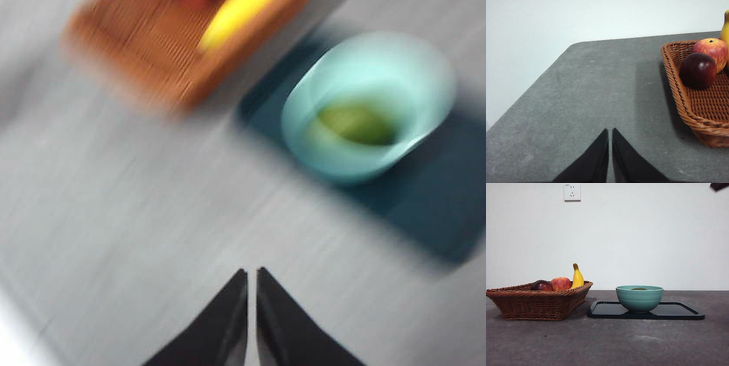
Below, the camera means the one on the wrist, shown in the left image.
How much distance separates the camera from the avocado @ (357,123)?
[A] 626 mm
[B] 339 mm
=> B
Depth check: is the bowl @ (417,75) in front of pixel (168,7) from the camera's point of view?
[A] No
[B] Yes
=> B
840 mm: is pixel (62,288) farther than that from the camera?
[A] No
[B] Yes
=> A
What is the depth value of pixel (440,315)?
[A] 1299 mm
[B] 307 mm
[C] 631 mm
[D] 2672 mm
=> B
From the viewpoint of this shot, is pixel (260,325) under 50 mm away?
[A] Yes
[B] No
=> B
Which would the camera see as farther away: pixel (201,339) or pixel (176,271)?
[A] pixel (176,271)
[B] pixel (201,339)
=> A
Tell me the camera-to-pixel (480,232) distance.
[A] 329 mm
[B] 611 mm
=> A
